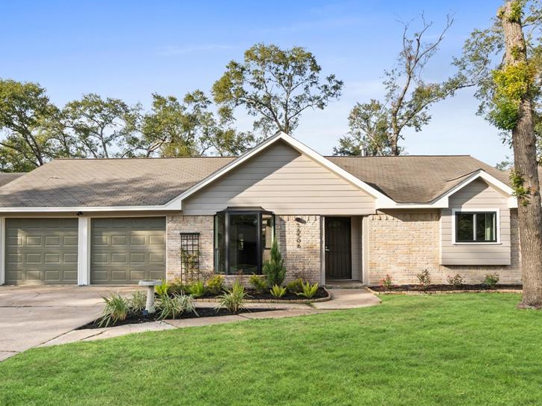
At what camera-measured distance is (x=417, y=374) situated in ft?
16.4

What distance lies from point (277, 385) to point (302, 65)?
1148 inches

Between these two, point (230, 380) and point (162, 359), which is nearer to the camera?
point (230, 380)

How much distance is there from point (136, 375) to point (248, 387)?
1.42 metres

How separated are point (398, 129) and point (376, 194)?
756 inches

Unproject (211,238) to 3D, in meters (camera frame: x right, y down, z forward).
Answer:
(-1.90, 1.15, 13.82)

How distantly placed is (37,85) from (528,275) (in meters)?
32.7

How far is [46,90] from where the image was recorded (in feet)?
104

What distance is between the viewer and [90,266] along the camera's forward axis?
47.6ft

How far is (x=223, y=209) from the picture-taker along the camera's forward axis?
45.0 ft

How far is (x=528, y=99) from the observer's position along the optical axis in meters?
9.55

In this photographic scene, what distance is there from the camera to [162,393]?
14.8 ft

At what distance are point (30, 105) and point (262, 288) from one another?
26.9 metres

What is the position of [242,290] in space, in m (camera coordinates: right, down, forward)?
(-0.65, 2.01, 9.98)

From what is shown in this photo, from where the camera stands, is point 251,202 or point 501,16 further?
point 251,202

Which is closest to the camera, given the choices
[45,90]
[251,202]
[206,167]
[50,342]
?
[50,342]

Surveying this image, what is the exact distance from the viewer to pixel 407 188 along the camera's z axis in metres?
15.0

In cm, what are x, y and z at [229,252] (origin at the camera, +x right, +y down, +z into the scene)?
(-128, 151, 1329)

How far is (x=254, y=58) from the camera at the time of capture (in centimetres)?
3093

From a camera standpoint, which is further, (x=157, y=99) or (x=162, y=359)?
(x=157, y=99)

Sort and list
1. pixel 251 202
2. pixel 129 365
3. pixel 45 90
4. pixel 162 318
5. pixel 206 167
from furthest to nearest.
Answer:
pixel 45 90 > pixel 206 167 > pixel 251 202 > pixel 162 318 > pixel 129 365

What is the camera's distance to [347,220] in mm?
15830

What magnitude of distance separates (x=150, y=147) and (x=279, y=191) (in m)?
23.8
